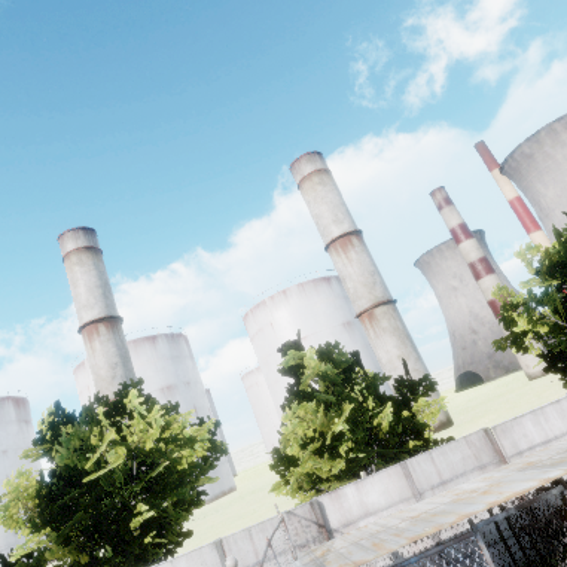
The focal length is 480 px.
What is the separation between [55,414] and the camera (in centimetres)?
1703

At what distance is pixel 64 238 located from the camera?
64767 millimetres

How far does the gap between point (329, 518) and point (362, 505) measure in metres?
1.03

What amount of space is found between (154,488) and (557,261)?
62.2 ft

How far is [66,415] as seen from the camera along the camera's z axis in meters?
17.6

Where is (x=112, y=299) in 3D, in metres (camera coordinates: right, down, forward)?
(-23.67, 2.21, 63.91)

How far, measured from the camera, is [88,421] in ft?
57.6

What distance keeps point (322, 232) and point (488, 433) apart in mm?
55386

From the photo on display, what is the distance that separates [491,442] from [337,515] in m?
5.24

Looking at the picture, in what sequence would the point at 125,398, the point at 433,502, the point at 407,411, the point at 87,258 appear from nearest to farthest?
1. the point at 433,502
2. the point at 407,411
3. the point at 125,398
4. the point at 87,258

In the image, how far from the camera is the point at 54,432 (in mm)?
17980

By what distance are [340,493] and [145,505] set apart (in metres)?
7.26

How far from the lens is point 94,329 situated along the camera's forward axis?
199ft

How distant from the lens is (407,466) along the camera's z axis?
14590 millimetres

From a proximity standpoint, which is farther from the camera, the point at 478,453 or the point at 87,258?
the point at 87,258

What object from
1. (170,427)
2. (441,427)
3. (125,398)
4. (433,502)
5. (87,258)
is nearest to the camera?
(433,502)

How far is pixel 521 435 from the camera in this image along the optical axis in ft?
49.2

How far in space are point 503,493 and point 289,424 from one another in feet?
25.1

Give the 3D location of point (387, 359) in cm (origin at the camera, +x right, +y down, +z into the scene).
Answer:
(1314, 971, 6253)

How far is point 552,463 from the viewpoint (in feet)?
34.6

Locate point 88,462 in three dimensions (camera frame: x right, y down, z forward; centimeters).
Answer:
(-661, 600, 1573)

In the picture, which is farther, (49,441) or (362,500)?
(49,441)

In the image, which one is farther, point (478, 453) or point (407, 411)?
point (407, 411)
